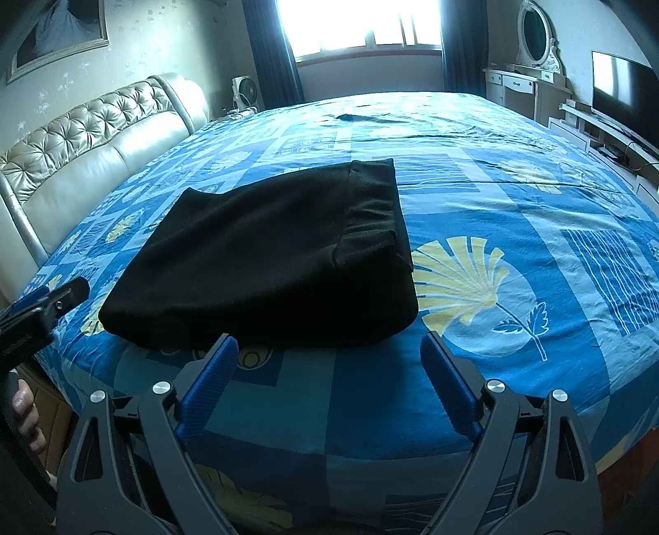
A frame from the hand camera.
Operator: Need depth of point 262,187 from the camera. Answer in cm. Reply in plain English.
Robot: Point 262,187 lies at roughly 25.5 cm from the camera.
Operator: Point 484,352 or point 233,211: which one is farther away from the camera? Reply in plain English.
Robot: In this photo, of point 484,352 and point 233,211, the more distant one is point 233,211.
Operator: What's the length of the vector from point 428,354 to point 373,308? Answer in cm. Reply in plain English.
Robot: Measured in 3D, the distance from point 428,354 to point 373,308 is 6.4 cm.
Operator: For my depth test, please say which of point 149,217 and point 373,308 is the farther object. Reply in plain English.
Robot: Looking at point 149,217 and point 373,308, the one further back is point 149,217.
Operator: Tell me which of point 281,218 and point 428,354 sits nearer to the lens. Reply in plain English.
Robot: Between point 281,218 and point 428,354, the one that comes first in depth is point 428,354.
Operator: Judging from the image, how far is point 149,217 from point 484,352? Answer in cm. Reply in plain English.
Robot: The Euclidean distance from point 149,217 to point 484,352 measures 65.0 cm.
